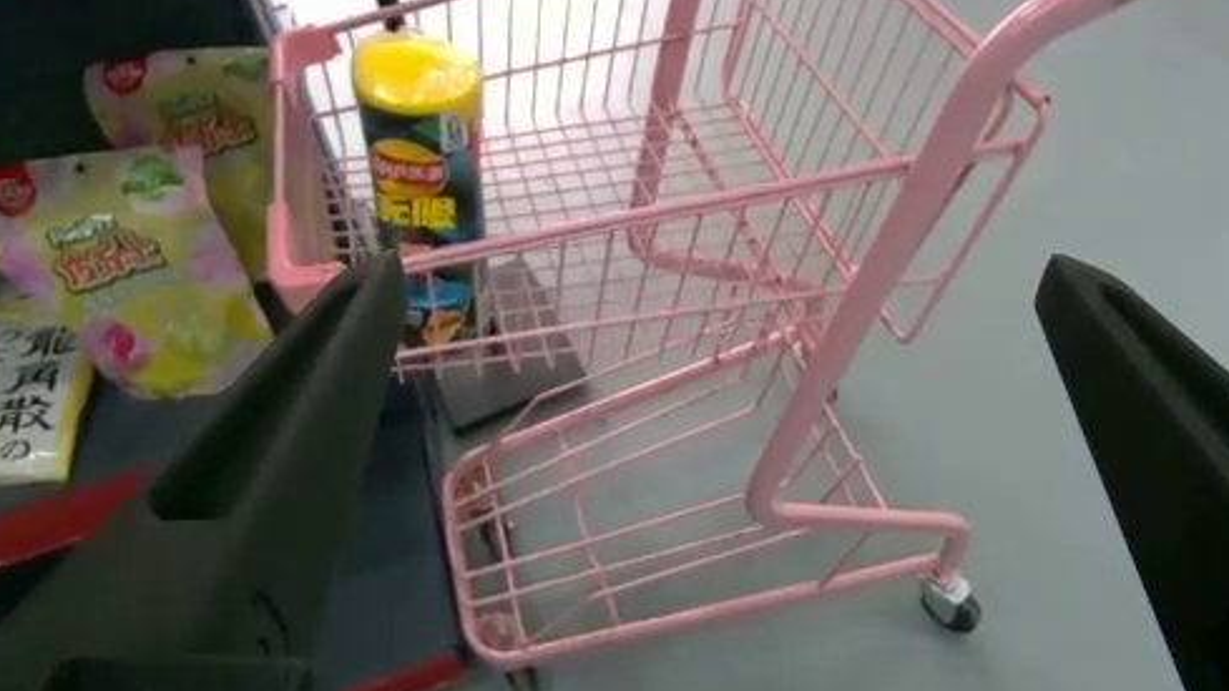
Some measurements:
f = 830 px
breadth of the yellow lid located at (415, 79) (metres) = 0.066
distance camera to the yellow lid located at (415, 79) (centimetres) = 43.5
